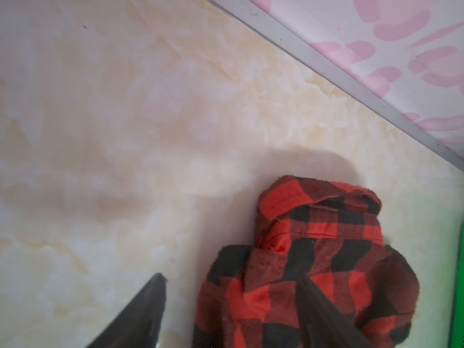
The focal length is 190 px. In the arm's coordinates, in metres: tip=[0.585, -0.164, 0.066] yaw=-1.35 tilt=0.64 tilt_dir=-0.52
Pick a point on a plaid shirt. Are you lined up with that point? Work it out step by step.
Plaid shirt: pixel (318, 230)
Going straight down, the gripper lands at: (196, 249)
Offset right in the image ≈ 0.098 m
Offset up in the image ≈ 0.006 m
Image right, in the arm's axes = (cos(yaw), sin(yaw)) = (cos(-1.35), sin(-1.35)) = (0.219, -0.976)
Image up, in the arm's axes = (-sin(yaw), cos(yaw)) = (0.976, 0.219)
Move = offset right × image right + offset up × image up = 0.098 × (0.219, -0.976) + 0.006 × (0.976, 0.219) = (0.027, -0.094) m
Target = tip + move = (0.585, -0.164) + (0.027, -0.094) = (0.612, -0.258) m
Length of the move = √(0.027² + (-0.094)²) = 0.098 m
Lined up (within 0.02 m)? 0.098 ≥ 0.02, so no
